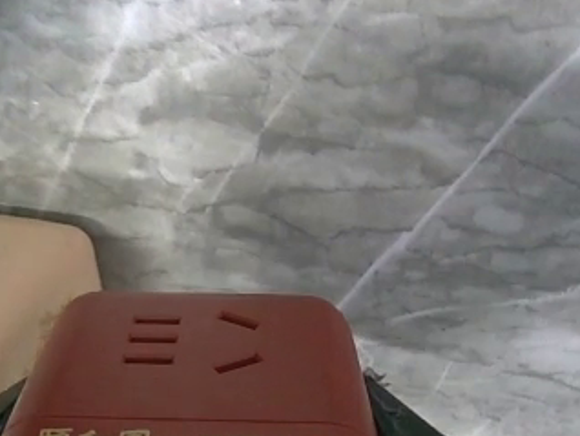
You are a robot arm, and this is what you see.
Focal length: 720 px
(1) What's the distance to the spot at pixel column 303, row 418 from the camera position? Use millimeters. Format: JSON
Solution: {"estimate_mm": 98}
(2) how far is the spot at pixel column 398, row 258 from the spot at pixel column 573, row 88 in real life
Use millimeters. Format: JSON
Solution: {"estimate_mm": 52}
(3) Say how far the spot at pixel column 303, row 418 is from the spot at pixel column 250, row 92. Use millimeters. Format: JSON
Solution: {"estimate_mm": 78}
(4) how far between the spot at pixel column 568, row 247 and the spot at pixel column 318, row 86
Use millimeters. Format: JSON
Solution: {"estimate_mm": 64}
